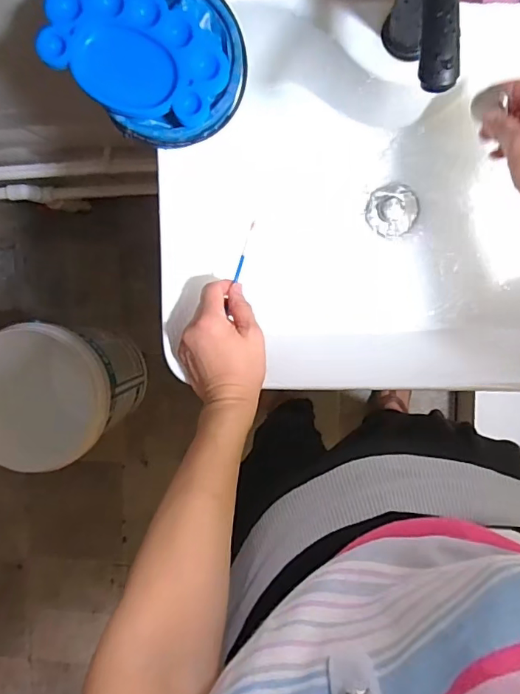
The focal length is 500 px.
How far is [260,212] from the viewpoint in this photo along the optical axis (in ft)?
1.804

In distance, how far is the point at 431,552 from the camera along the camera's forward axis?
0.296 meters

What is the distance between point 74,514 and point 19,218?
2.705ft

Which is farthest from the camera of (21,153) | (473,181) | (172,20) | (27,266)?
(27,266)

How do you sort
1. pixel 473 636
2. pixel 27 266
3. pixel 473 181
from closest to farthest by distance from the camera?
pixel 473 636 → pixel 473 181 → pixel 27 266

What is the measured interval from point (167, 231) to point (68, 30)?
0.603 feet

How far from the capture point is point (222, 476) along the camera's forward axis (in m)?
0.405

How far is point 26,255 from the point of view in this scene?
139.3 cm

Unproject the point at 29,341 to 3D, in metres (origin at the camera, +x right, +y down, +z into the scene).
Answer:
(-0.558, -0.014, 1.227)

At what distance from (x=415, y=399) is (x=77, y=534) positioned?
3.307 ft

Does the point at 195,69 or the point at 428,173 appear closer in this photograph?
the point at 195,69

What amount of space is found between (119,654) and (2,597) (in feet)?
4.768

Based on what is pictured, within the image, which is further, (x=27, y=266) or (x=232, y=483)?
(x=27, y=266)

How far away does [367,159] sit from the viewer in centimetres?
55.1

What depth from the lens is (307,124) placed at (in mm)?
544

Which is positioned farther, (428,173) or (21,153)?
(21,153)

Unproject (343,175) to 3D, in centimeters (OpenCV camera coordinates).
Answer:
(9.5, -19.5, 55.5)

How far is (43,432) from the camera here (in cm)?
133.2

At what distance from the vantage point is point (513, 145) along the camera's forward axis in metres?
0.389

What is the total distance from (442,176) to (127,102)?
33.8cm

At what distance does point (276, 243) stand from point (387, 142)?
16.7 cm

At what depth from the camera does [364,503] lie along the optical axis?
379mm

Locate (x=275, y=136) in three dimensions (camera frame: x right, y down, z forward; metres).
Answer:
(0.017, -0.232, 0.541)
